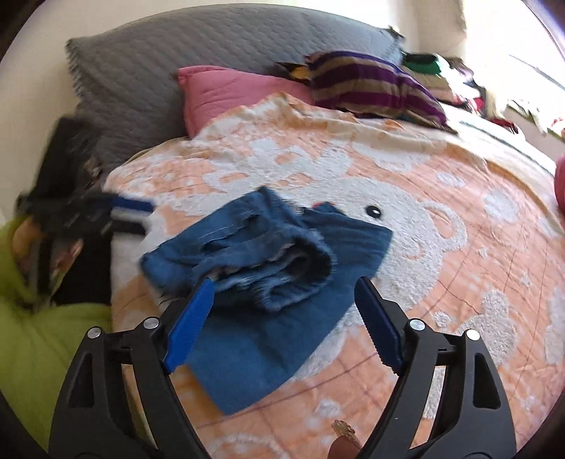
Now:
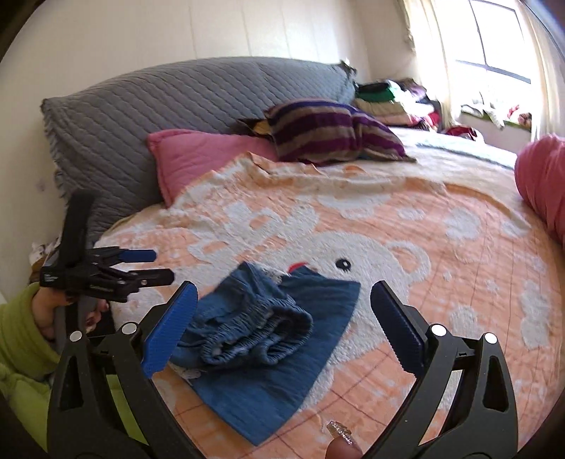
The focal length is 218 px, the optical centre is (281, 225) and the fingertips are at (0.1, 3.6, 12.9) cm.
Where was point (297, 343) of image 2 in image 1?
[308, 290]
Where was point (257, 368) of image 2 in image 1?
[252, 313]
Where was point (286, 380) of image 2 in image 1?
[285, 336]
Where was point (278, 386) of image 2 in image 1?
[272, 343]
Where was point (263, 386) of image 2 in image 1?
[255, 339]
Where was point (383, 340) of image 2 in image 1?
[409, 307]
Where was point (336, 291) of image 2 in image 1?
[363, 236]
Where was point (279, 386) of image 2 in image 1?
[274, 343]
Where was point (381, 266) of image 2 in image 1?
[415, 223]
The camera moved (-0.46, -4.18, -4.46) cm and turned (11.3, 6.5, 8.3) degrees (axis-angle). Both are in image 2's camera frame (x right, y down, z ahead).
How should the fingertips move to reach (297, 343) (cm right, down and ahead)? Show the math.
Same point in image 1: (308, 290)
Lens distortion: too large to triangulate
Estimated depth ≈ 20.8 cm
Right of the camera ≈ 1.7 cm
Down from the camera ≈ 12.7 cm
Offset = (right, down, depth) - fingertips = (1.7, 12.7, 20.8) - (0.1, 3.6, 12.9) = (1.6, 9.1, 7.9) cm
Between the fingers? no
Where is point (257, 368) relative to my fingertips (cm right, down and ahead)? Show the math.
Same point in image 1: (252, 313)
Lens distortion: too large to triangulate
Estimated depth ≈ 19.7 cm
Right of the camera ≈ -2.6 cm
Down from the camera ≈ 15.4 cm
Offset = (right, down, depth) - fingertips = (-2.6, 15.4, 19.7) - (0.1, 3.6, 12.9) = (-2.7, 11.8, 6.8) cm
Between the fingers? no
